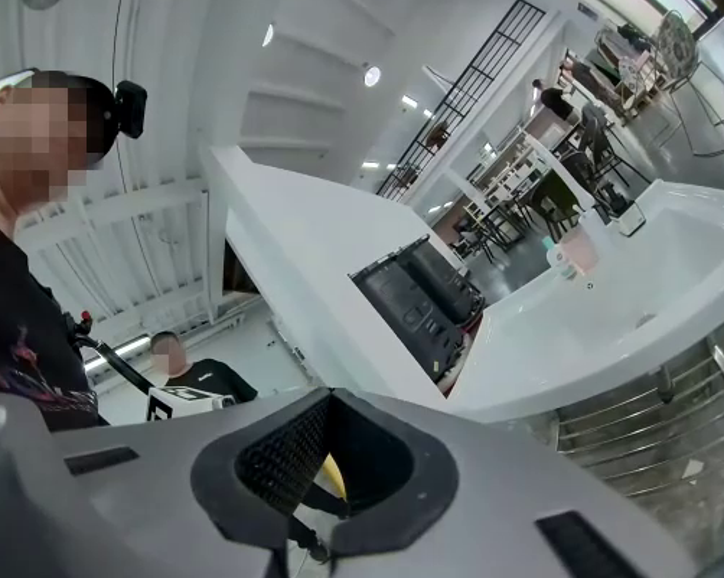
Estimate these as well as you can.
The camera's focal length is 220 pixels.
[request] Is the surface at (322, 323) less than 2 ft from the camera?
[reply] no
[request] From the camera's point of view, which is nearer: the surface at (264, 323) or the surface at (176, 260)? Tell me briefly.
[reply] The surface at (176, 260), it seems.
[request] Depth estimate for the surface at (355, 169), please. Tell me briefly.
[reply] The depth is 17.3 ft.
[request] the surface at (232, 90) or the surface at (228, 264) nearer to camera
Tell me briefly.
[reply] The surface at (232, 90) is closer.
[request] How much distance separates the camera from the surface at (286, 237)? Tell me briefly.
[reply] Estimated at 3.5 ft.
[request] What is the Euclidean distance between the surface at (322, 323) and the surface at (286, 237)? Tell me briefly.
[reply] Around 1.6 ft, point to point.
